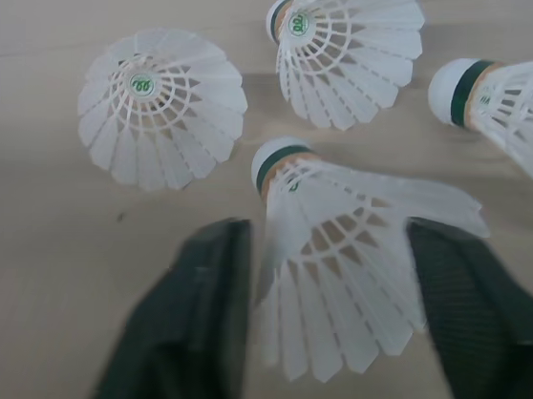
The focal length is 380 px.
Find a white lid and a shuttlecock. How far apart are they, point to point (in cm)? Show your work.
White lid: pixel (442, 86), depth: about 14.7 cm
Shuttlecock: pixel (162, 101), depth: about 15.7 cm
Difference across the image: about 11.3 cm
Depth difference = 15.7 - 14.7 = 1.0 cm
Total distance = sqrt(difference across the image^2 + depth difference^2) = sqrt(11.3^2 + 1.0^2) = 11.3 cm
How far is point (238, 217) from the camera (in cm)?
13.0
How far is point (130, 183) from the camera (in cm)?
14.8
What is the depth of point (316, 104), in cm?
17.0
